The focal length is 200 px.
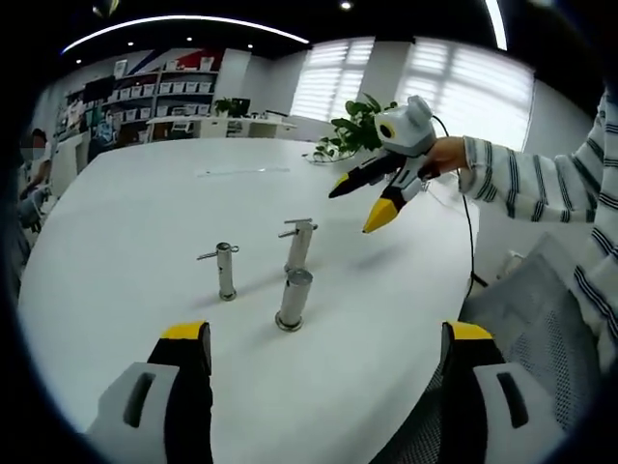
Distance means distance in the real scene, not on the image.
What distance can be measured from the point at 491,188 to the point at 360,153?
2.140 ft

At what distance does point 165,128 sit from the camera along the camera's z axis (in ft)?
9.729

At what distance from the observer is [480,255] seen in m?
1.773

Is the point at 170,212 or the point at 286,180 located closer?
the point at 170,212

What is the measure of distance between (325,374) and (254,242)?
0.640ft

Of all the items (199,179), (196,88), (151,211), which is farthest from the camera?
(196,88)

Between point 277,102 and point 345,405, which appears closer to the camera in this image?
point 345,405

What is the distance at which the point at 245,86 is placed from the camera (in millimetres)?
3865

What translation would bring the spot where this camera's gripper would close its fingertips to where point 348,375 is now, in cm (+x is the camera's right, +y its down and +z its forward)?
(2.0, 6.5, 3.5)

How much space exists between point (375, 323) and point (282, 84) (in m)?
5.087

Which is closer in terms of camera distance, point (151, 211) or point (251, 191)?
point (151, 211)

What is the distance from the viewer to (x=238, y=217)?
12.53 inches

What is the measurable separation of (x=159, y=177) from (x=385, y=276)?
536mm

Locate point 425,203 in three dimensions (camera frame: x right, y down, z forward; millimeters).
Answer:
(425, -134, 753)

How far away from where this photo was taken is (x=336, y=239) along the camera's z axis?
0.339 m

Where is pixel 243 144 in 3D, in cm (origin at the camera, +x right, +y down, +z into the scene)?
(-35.6, -42.0, 82.3)

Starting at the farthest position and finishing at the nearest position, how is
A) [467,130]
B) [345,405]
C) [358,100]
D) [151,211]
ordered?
[358,100] > [467,130] > [151,211] > [345,405]

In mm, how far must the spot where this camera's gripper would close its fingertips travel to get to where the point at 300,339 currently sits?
72

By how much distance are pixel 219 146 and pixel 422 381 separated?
0.940 m

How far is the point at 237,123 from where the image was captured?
355.1cm

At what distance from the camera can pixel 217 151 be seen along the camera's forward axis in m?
0.650

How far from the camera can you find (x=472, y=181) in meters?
0.241

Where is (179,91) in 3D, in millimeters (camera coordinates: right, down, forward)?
(-3166, -3220, 2827)

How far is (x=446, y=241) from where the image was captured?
18.86 inches

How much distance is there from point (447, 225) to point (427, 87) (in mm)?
2347

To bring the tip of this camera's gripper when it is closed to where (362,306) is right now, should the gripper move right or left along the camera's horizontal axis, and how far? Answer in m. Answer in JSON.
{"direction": "right", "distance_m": 0.045}

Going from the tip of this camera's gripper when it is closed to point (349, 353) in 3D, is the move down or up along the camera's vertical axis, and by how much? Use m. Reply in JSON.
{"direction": "down", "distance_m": 0.053}
